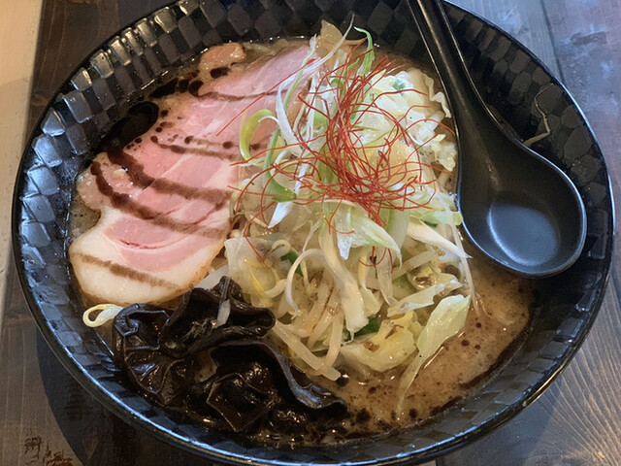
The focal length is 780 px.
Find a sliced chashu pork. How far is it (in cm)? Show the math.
Position in the image: (174, 186)
Edge pixels: (96, 301), (302, 47)
Span in pixels = sqrt((302 - 96)^2 + (301 - 47)^2) = 327 px
Actual span ≈ 12.8 cm
Distance from the camera = focal length * actual span / span in pixels = 780 * 12.8 / 327 = 30.5 cm
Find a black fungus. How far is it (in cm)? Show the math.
Position in the image: (235, 357)
Edge pixels: (114, 318), (340, 419)
Span in pixels = sqrt((340 - 114)^2 + (419 - 318)^2) = 248 px
Actual span ≈ 8.2 cm
Distance from the camera = focal length * actual span / span in pixels = 780 * 8.2 / 248 = 25.8 cm
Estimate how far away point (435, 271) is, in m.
0.28
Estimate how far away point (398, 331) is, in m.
0.27
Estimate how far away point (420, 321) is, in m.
0.28
